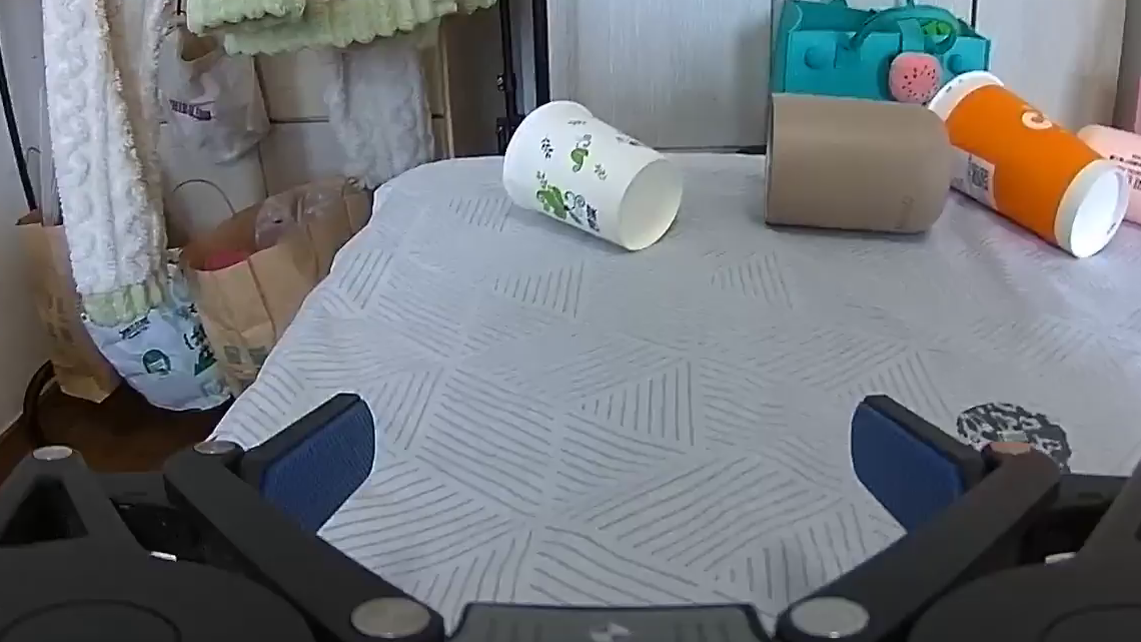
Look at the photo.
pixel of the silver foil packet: not in this picture
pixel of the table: 695,411
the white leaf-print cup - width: 57 millimetres
